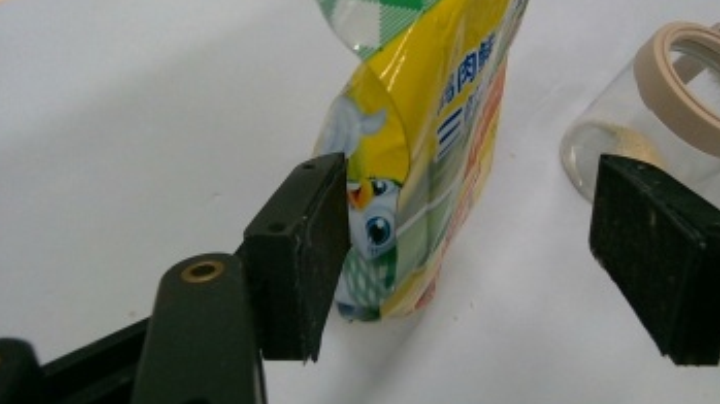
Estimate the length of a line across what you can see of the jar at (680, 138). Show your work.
Real size ≈ 7.0 cm
Edge pixels: (618, 76), (714, 172)
Apparent size = sqrt((714 - 618)^2 + (172 - 76)^2) = 136 px
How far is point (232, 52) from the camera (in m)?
0.265
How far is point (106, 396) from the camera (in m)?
0.059
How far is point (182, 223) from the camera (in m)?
0.208
